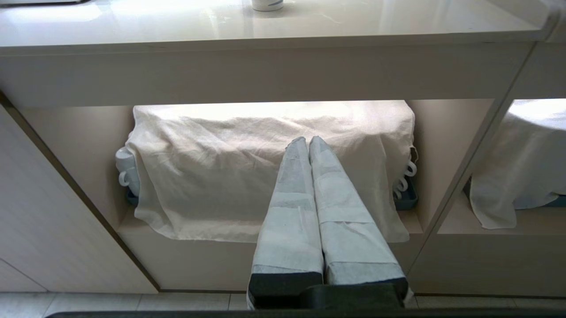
**Depth estimate for the point at column 512, row 22, please. (in m)**
0.396

**Taking 1 metre as the threshold, is the point at column 336, row 128 beyond it from the camera? Yes or no?**
No.

**If I'm looking through this camera, how far away is the point at column 408, row 148? (in m)**
0.697

